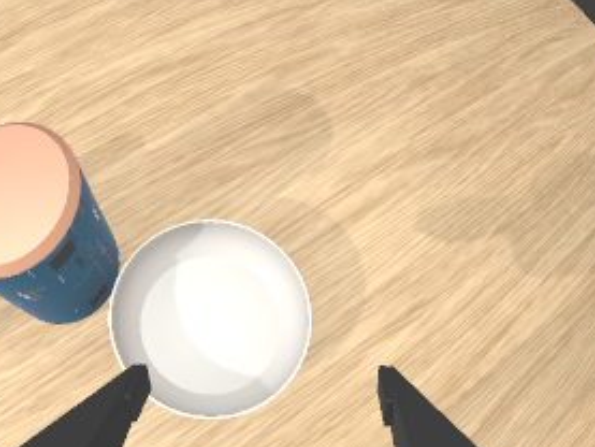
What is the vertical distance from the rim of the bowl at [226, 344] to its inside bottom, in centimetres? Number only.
3

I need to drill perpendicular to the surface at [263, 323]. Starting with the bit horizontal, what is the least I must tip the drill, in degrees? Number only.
90

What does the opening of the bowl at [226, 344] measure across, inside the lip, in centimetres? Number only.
11

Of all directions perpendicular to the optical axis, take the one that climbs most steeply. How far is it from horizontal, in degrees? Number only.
24

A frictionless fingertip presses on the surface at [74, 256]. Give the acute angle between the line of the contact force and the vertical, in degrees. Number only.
90

